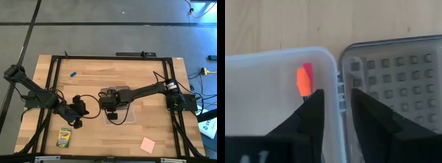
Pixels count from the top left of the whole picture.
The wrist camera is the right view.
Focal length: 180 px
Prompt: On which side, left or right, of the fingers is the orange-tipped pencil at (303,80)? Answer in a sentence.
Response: To grasp the orange-tipped pencil at (303,80), the jaws have to slide left.

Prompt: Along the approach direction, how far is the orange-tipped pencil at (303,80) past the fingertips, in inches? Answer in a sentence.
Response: Along the gripper's pointing direction, the orange-tipped pencil at (303,80) lies ahead of the fingertips by 2.2 inches.

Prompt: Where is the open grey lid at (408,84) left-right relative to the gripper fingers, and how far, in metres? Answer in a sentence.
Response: The side-to-side move that centers the gripper on the open grey lid at (408,84) is 0.084 metres right.

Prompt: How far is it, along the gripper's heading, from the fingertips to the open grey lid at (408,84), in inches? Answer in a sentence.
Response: Ignoring sideways offset, the open grey lid at (408,84) is ahead of the fingertips along the gripper's axis by 2.9 inches.

